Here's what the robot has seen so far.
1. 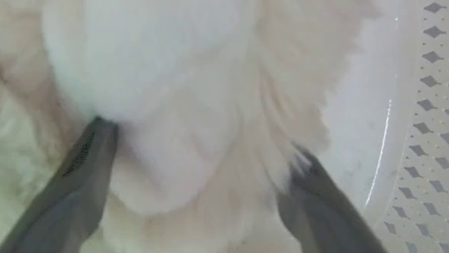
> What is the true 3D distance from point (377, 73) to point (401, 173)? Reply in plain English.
roughly 59 mm
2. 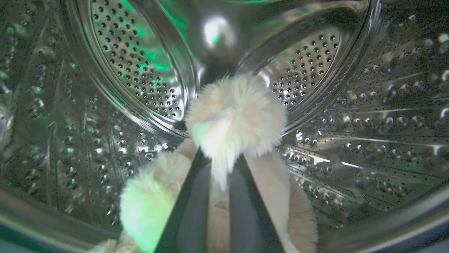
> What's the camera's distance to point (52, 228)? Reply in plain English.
Point (52, 228) sits about 128 mm away.
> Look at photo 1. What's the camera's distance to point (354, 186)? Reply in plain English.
233 mm, roughly.
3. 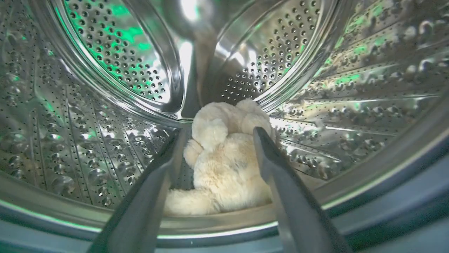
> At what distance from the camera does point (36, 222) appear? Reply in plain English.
119 mm, roughly.
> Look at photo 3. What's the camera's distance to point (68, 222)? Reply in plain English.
It's about 132 mm away.
